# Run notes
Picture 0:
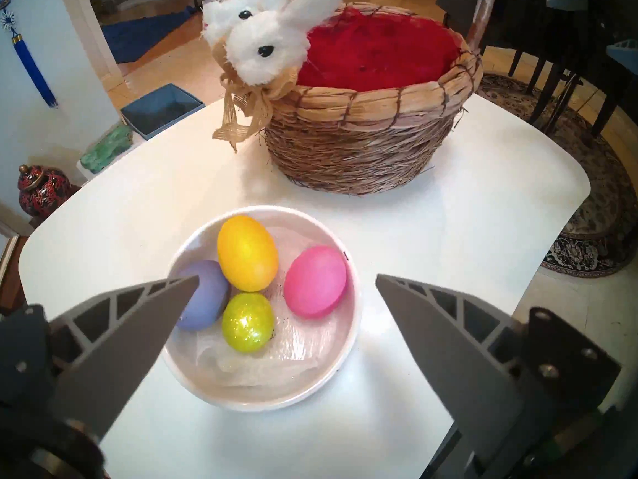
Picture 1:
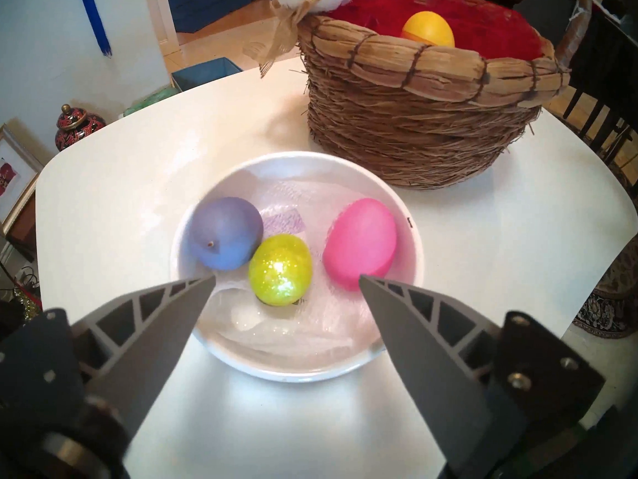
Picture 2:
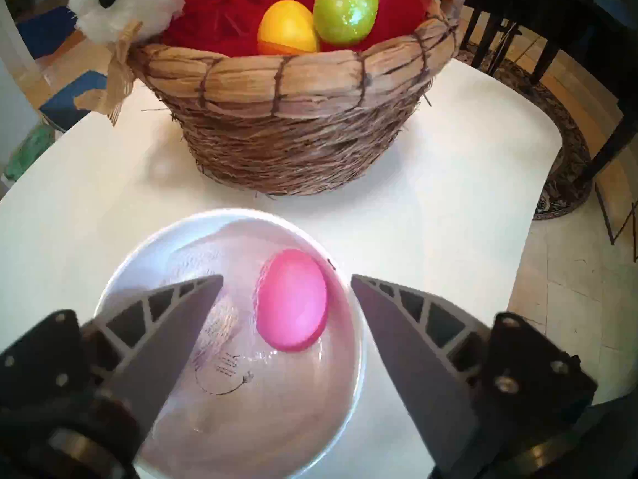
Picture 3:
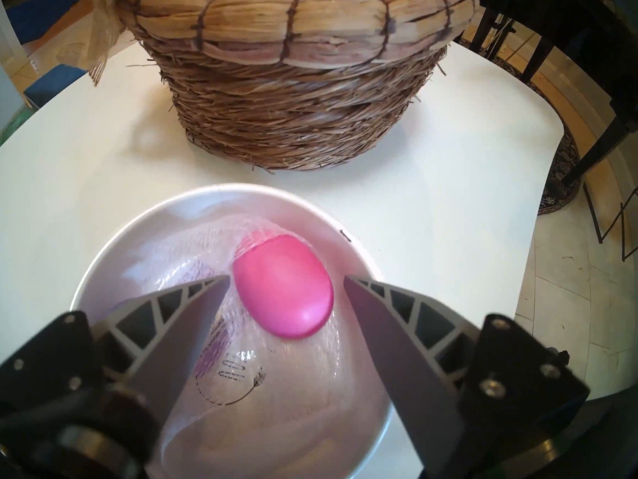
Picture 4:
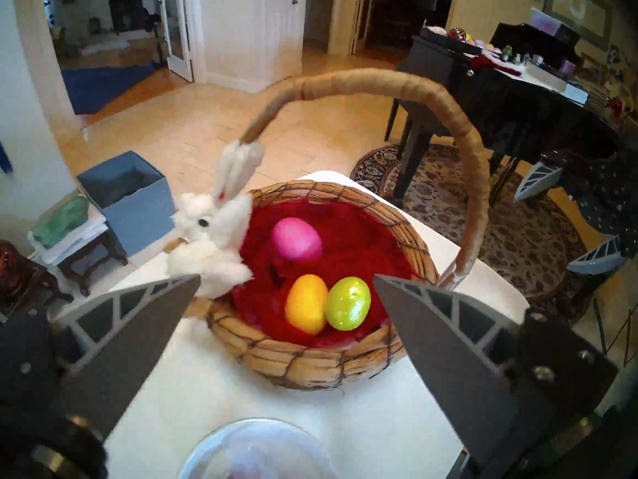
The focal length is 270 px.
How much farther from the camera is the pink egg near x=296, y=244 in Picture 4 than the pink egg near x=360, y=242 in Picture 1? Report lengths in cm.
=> 11.1 centimeters.
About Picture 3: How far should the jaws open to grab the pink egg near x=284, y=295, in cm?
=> 4.3 centimeters.
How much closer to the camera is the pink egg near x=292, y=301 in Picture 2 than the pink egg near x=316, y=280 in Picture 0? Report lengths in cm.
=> 4.5 centimeters.
